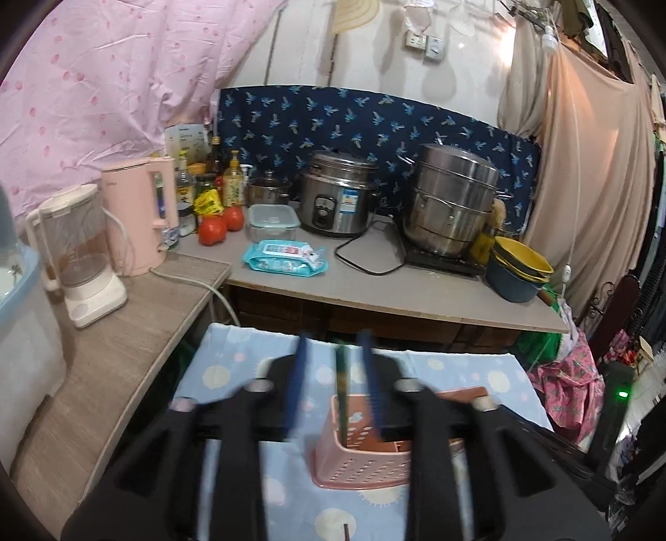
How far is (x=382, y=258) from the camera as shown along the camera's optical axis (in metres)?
0.754

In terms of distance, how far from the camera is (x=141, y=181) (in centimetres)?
37.7

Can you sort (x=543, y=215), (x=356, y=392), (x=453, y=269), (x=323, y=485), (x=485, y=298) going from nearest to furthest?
(x=323, y=485) → (x=356, y=392) → (x=485, y=298) → (x=453, y=269) → (x=543, y=215)

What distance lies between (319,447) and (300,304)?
46.7 cm

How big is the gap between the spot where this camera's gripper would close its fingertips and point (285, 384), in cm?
5.0

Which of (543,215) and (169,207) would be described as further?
(543,215)

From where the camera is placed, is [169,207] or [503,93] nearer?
[169,207]

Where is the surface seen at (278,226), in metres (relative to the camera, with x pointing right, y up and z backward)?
(-0.151, 0.118, -0.678)

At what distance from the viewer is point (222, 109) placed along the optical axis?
870 mm

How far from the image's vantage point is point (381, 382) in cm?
8.5

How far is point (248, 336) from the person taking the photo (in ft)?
1.406

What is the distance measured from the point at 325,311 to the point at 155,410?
503 mm

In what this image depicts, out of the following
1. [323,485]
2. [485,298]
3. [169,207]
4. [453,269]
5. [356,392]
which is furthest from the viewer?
[453,269]

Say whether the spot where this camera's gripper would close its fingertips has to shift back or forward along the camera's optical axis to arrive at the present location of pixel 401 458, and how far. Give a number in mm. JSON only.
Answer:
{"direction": "forward", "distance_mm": 46}

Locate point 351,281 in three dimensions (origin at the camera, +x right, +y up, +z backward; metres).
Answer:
(0.043, -0.028, -0.620)

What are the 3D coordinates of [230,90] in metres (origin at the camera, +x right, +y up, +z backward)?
(-0.437, 0.760, -0.823)

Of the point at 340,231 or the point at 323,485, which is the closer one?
the point at 323,485

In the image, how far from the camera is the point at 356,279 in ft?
2.058

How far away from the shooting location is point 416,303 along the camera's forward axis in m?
0.581

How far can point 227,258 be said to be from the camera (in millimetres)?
617

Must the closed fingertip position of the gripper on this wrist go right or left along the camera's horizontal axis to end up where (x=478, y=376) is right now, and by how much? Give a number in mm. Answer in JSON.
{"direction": "right", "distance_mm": 294}

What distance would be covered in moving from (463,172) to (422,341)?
51.5 centimetres

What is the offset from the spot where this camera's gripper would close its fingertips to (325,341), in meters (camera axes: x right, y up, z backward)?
(-0.025, -0.180, -0.622)

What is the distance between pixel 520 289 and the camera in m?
0.625

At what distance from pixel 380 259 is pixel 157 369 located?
629 mm

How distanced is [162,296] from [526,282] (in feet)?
3.010

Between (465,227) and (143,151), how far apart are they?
3.346 ft
